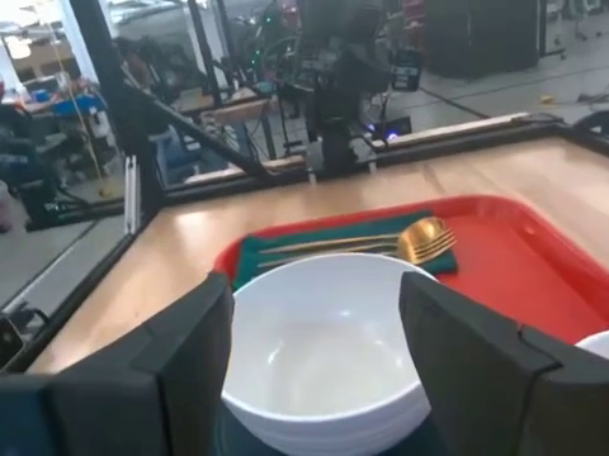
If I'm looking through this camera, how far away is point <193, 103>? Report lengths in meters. 2.137 meters
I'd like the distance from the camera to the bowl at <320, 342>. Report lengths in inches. 11.7 inches
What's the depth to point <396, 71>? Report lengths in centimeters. 59.7 centimeters
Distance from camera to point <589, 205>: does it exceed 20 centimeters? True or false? true
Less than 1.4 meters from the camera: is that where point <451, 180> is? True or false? true
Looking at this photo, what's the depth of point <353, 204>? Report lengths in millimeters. 613 millimeters
